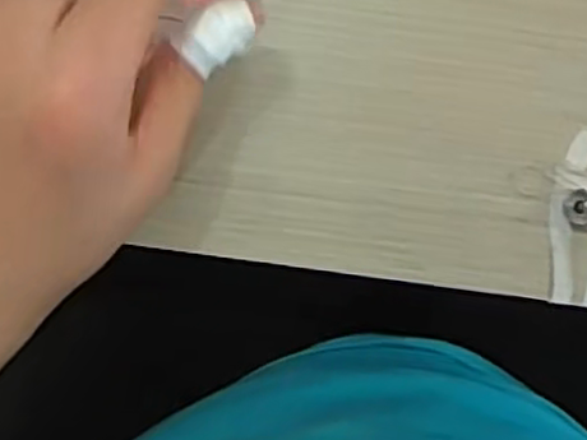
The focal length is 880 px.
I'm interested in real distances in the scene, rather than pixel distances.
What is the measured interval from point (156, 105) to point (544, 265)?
0.144 meters

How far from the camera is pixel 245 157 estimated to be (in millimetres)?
311

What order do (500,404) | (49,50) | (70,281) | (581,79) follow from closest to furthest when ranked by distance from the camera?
(49,50) < (70,281) < (581,79) < (500,404)

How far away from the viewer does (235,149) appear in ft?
1.020

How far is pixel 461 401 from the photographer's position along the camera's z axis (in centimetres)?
38.6

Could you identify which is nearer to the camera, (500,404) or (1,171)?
(1,171)

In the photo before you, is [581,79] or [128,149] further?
[581,79]

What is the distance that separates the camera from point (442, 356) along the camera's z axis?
410 mm

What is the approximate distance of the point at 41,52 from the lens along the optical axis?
235 millimetres

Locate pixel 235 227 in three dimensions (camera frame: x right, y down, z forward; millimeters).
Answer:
(-20, 3, 309)

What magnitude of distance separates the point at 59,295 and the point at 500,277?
0.483 feet

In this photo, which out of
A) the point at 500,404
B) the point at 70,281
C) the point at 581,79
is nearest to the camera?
the point at 70,281

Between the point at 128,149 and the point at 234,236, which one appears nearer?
the point at 128,149

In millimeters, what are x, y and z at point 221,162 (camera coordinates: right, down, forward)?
(-25, -20, 310)

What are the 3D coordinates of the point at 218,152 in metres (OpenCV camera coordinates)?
(-0.026, -0.024, 0.310)

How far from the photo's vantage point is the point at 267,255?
1.018 ft

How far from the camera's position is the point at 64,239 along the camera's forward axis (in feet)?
0.850

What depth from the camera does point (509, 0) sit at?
30.6cm

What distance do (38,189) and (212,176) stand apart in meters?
0.076

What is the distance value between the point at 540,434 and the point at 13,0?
0.285 metres

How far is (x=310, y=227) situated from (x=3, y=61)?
0.395ft

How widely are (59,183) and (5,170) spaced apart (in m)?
0.014

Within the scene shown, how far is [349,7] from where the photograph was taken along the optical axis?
0.310 meters
